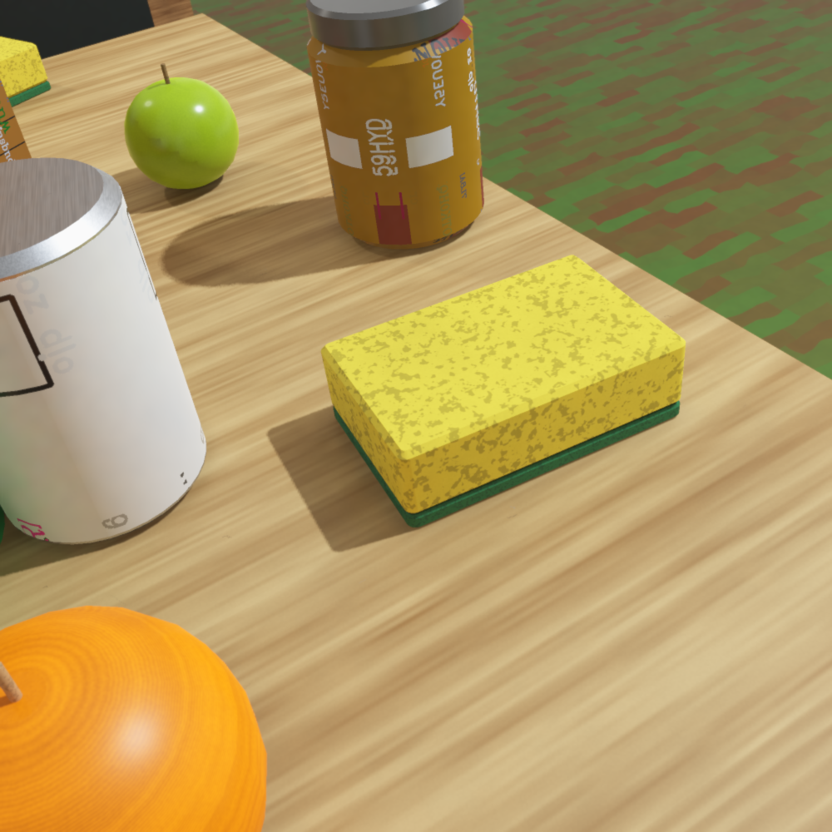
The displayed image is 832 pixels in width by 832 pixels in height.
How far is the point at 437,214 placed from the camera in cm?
43.5

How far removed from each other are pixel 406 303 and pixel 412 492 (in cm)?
13.6

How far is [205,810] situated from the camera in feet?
0.616

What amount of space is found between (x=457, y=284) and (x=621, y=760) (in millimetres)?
234

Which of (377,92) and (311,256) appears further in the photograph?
(311,256)

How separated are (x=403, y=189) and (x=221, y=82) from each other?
0.285 meters

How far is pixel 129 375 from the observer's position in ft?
0.961

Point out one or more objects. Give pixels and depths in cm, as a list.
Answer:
- can [85,363]: 27.9 cm

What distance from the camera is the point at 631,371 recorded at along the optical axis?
12.39 inches

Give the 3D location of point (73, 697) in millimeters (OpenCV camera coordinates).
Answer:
(-67, 55, 186)

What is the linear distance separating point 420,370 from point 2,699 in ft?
0.571

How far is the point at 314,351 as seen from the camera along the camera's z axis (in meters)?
0.395

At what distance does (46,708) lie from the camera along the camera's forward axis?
184 millimetres

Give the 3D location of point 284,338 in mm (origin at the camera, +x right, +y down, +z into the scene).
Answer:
(-56, -33, 405)

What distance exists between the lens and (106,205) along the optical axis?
0.903 feet

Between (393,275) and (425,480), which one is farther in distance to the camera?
(393,275)

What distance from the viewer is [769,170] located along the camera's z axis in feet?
7.601

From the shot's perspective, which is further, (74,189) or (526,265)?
(526,265)
